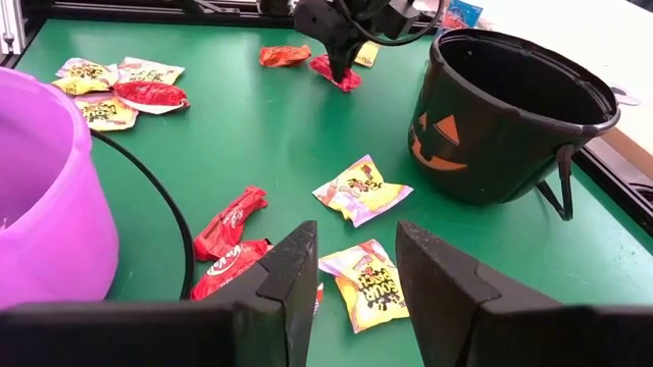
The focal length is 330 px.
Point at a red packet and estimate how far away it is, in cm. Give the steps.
Location: (278, 56)
Edge pixels: (259, 57), (310, 55)
Apparent size = sqrt((310 - 259)^2 + (57 - 55)^2) = 51 px
Real size ≈ 7.9 cm
Depth = focal length * real size / apparent size = 330 * 7.9 / 51 = 51.1 cm
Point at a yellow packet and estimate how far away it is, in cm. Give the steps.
Location: (361, 266)
Edge pixels: (350, 248), (378, 323)
Apparent size = sqrt((378 - 350)^2 + (323 - 248)^2) = 80 px
Real size ≈ 6.8 cm
Depth = focal length * real size / apparent size = 330 * 6.8 / 80 = 28.1 cm
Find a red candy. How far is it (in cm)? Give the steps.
Location: (216, 241)
Edge pixels: (197, 258), (265, 191)
Apparent size = sqrt((265 - 197)^2 + (258 - 191)^2) = 95 px
Real size ≈ 8.7 cm
Depth = focal length * real size / apparent size = 330 * 8.7 / 95 = 30.2 cm
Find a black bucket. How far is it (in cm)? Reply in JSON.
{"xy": [504, 134], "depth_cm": 27.8}
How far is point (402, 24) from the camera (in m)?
0.398
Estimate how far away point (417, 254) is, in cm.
8.6
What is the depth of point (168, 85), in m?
0.399
